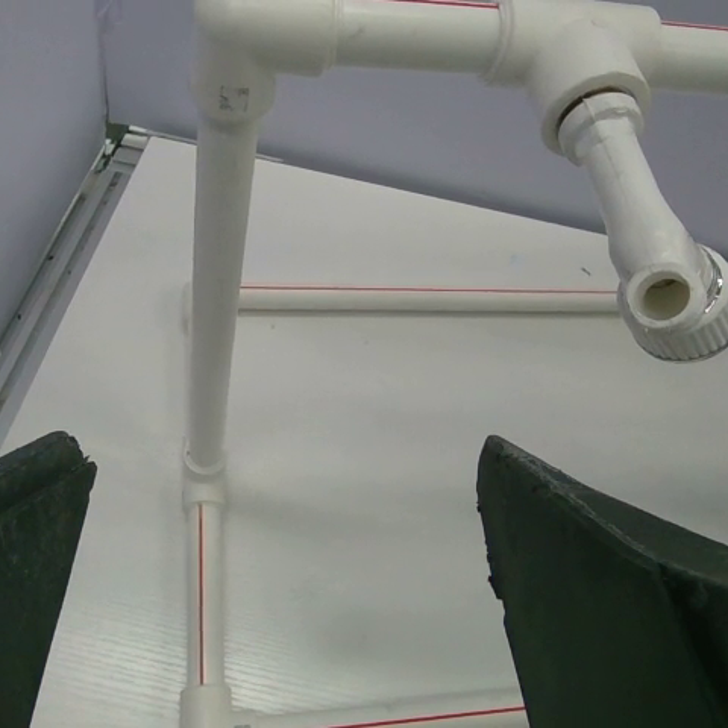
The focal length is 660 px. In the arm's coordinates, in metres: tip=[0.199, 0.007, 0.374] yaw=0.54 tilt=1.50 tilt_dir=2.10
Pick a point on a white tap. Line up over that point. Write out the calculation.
White tap: at (657, 228)
Going straight down, the gripper lands at: (230, 693)
Offset right in the picture ~ 0.111 m
Offset up in the picture ~ 0.077 m
Picture right, in the arm's axes = (cos(yaw), sin(yaw)) = (cos(0.54), sin(0.54)) = (0.858, 0.514)
Picture up, in the arm's axes = (-sin(yaw), cos(yaw)) = (-0.514, 0.858)
Move = offset right * picture right + offset up * picture up = 0.111 * (0.858, 0.514) + 0.077 * (-0.514, 0.858) = (0.056, 0.123) m
Goal = tip + move = (0.199, 0.007) + (0.056, 0.123) = (0.255, 0.130) m
Distance to move = sqrt(0.056**2 + 0.123**2) = 0.135 m
Lined up already (within 0.02 m)? 0.135 >= 0.02, so no
